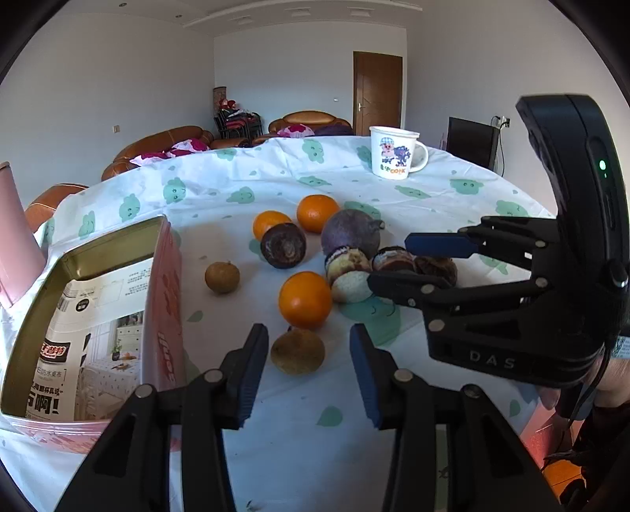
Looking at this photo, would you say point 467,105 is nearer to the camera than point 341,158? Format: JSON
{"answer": false}
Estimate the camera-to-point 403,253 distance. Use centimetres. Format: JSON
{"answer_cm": 17}
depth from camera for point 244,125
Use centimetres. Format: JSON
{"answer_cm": 340}
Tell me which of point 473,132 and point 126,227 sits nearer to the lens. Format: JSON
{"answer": "point 126,227"}
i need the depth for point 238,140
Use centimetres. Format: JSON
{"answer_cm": 320}
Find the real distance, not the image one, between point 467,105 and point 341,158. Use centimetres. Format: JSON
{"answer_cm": 253}
